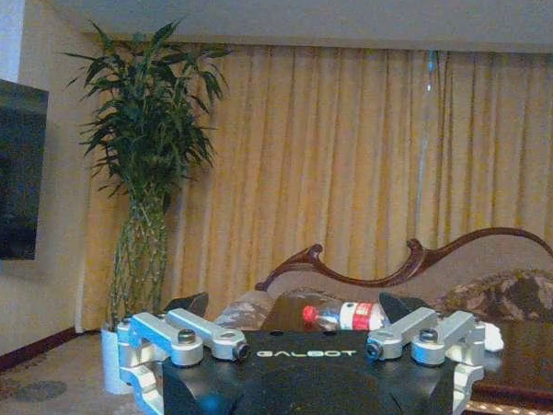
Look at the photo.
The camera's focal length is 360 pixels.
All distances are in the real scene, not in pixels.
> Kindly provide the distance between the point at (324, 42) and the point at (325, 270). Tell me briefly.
Roughly 1.62 m in a straight line.
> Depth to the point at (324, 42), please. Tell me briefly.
It's about 2.59 m away.
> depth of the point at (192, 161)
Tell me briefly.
Roughly 2.71 m from the viewpoint.
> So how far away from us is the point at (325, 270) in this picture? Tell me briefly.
It's about 2.11 m away.
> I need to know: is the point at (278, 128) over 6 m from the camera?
No
